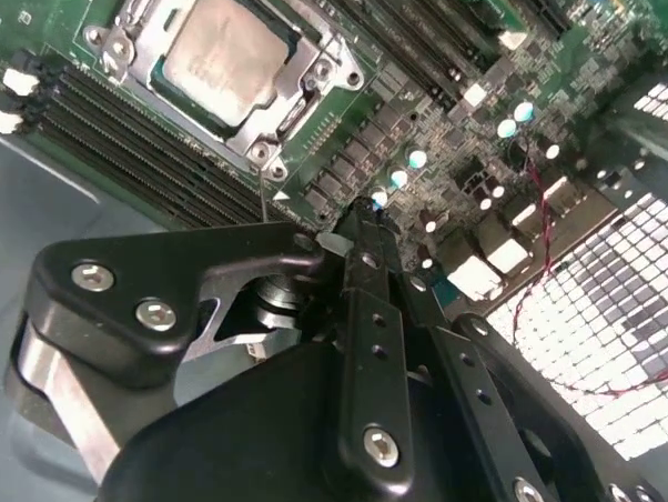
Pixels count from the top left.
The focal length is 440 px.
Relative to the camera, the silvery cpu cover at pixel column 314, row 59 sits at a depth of 18 centimetres.
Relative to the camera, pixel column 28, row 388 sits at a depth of 8 centimetres.
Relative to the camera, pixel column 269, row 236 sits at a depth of 11 centimetres.
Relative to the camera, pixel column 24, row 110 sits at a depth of 18 centimetres.
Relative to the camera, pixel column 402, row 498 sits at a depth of 6 centimetres.
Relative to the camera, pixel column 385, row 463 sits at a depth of 6 centimetres.
